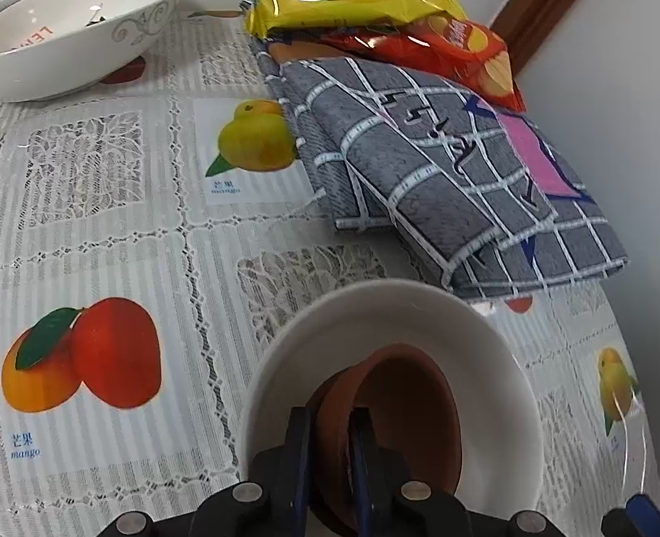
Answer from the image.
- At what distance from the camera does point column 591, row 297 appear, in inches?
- The camera is 11.1 in from point column 591, row 297.
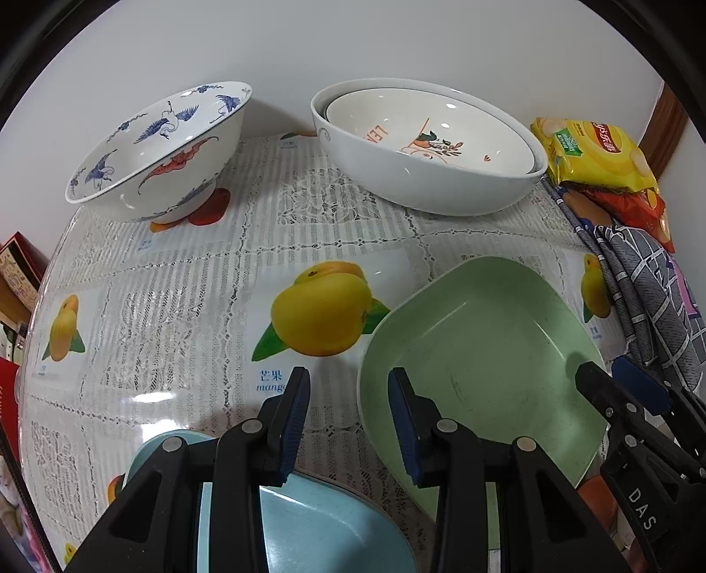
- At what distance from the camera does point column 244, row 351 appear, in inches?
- The camera is 5.5 in from point column 244, row 351.
